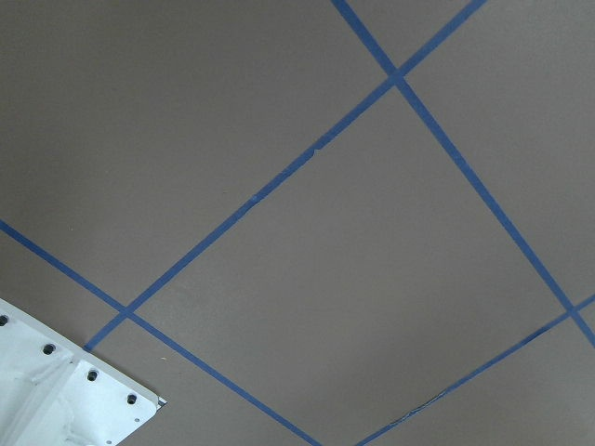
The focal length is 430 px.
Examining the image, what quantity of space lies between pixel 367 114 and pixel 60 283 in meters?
0.378

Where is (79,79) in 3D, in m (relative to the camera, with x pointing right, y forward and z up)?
(-0.197, 0.389, 0.132)

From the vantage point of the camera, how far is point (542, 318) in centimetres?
55.5

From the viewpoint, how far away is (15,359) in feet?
1.651

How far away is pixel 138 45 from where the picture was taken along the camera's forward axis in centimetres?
38.0

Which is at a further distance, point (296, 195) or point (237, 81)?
point (296, 195)

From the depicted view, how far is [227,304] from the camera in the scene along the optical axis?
508 mm

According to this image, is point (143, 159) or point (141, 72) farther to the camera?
point (143, 159)

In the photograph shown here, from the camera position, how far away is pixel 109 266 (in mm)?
475

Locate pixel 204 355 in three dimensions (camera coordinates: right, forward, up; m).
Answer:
(-0.117, 0.539, -0.162)

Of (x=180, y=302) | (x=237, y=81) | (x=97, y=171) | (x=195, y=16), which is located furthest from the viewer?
(x=180, y=302)

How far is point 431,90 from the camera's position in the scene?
417 millimetres

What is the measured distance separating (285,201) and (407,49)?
0.613ft

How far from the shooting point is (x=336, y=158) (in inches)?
17.29

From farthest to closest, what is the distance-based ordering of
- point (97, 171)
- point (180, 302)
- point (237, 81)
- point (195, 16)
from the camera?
point (180, 302), point (97, 171), point (237, 81), point (195, 16)

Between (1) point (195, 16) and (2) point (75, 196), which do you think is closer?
(1) point (195, 16)

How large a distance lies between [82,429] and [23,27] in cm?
48.4

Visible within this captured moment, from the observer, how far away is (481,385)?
59.9cm

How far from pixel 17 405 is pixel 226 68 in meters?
0.447

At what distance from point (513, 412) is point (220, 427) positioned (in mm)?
423

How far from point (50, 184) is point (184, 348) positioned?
243 millimetres

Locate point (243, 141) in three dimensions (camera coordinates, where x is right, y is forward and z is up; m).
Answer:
(-0.054, 0.425, 0.082)

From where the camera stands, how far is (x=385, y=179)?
453 mm
